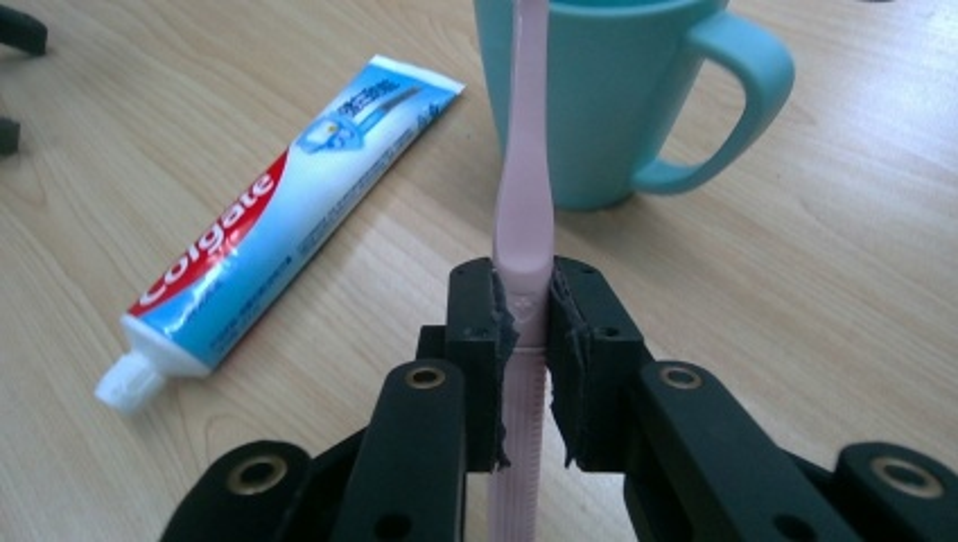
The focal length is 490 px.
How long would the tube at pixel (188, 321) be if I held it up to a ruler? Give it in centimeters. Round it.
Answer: 21 cm
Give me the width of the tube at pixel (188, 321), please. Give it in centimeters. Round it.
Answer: 4 cm
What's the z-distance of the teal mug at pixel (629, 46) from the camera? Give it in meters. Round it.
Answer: 0.14 m
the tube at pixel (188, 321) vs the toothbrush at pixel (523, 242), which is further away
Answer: the tube
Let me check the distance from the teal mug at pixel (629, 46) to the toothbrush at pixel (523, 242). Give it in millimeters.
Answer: 88 mm
